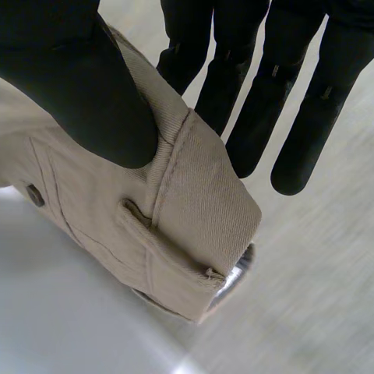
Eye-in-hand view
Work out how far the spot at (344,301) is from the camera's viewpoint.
about 50cm
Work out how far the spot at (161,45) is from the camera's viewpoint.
about 66cm
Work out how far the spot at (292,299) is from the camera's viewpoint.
about 52cm
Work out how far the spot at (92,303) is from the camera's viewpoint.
about 55cm
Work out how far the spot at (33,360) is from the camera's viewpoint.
about 36cm
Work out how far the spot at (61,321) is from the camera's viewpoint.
about 44cm
